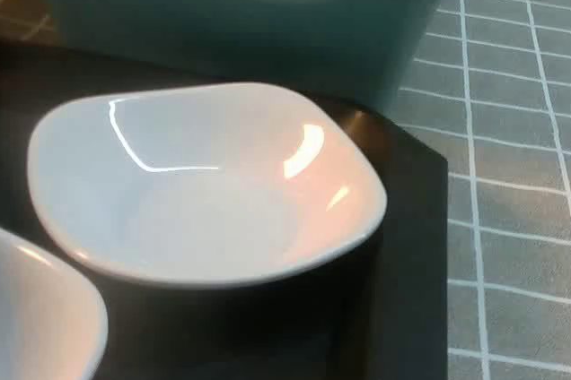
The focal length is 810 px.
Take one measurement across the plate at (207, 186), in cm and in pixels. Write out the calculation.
Real size ≈ 13.3 cm
Edge pixels: (33, 201), (375, 173)
Apparent size = √((375 − 33)² + (201 − 173)²) = 343 px
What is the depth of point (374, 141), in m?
0.399
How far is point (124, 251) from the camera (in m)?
0.319
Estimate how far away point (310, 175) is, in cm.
36.2
